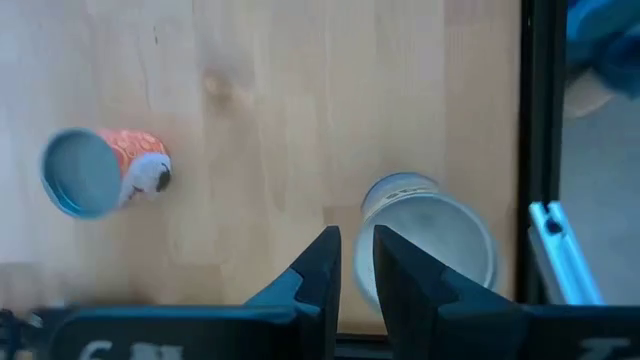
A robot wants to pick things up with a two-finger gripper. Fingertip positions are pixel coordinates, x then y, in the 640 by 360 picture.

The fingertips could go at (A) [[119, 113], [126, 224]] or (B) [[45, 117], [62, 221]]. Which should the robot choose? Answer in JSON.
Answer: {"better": "A", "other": "misses"}

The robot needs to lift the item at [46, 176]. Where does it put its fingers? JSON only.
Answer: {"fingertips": [[107, 115], [128, 221]]}

